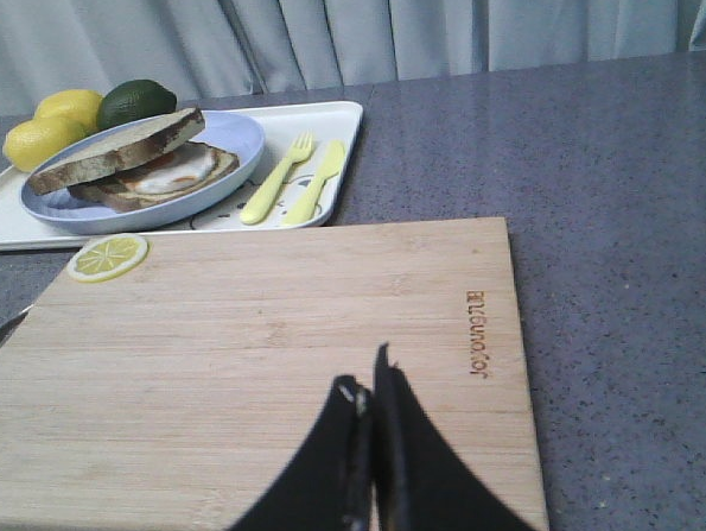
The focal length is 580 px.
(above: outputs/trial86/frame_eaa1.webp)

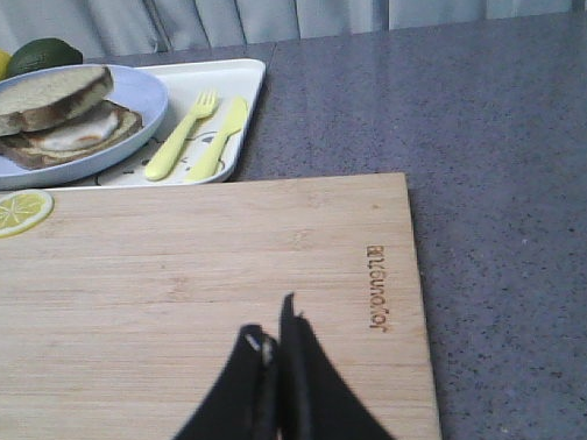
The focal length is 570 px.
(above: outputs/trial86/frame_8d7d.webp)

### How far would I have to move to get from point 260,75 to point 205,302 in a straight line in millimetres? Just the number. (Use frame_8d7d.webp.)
352

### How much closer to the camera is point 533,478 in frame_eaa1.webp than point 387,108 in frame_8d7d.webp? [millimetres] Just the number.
298

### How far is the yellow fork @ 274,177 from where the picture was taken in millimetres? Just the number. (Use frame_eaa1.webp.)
540

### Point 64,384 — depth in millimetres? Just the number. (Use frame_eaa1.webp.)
348

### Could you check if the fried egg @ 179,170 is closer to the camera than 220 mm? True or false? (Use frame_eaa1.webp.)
False

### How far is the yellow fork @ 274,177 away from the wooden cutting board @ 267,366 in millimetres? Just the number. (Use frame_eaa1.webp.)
250

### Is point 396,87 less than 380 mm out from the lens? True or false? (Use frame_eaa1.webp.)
False

